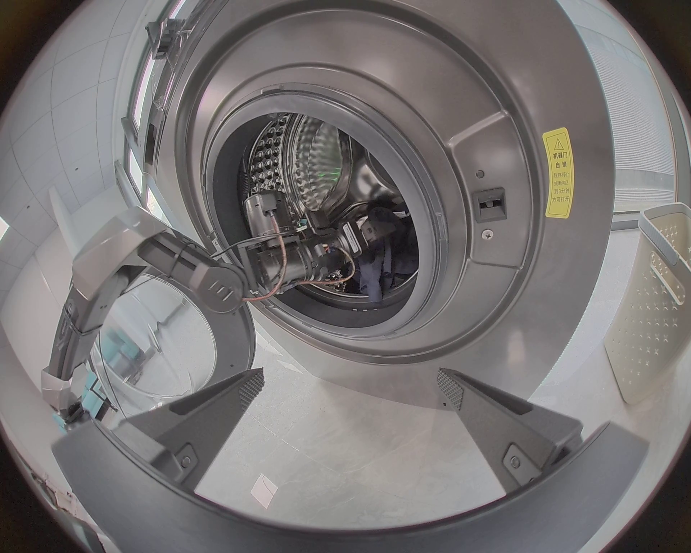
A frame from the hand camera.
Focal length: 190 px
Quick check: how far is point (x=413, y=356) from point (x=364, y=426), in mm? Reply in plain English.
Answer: The vector from point (x=413, y=356) to point (x=364, y=426) has a length of 324 millimetres.
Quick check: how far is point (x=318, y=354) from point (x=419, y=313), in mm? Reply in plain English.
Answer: The vector from point (x=318, y=354) to point (x=419, y=313) has a length of 292 millimetres.
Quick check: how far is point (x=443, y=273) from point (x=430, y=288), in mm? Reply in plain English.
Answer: The vector from point (x=443, y=273) to point (x=430, y=288) has a length of 21 millimetres.
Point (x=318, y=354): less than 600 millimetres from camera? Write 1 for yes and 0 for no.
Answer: 1
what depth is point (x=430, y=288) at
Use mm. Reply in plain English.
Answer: The estimated depth of point (x=430, y=288) from the camera is 160 millimetres.
